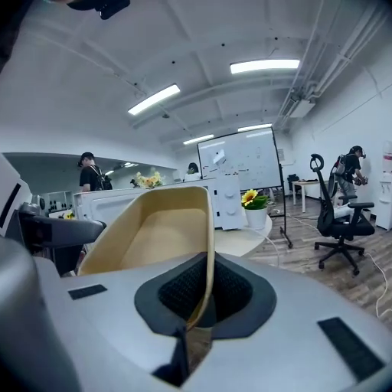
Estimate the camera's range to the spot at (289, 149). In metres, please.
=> About 3.67 m from the camera.
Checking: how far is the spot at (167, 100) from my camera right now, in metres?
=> Roughly 2.62 m.
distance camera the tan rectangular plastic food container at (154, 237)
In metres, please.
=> 0.16 m or so.
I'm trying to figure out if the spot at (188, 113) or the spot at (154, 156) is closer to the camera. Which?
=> The spot at (188, 113) is nearer.
